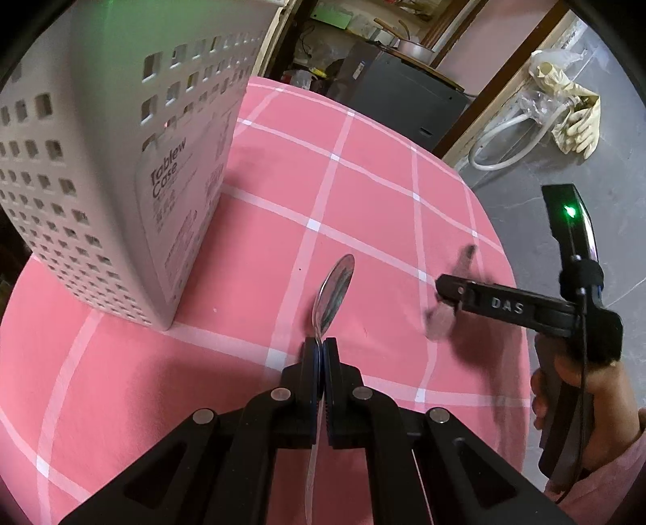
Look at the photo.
camera-to-pink checked tablecloth @ <363, 202> distance (mm) = 218
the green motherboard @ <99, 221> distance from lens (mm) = Not visible
distance camera to the spot at <293, 339> (mm) = 128
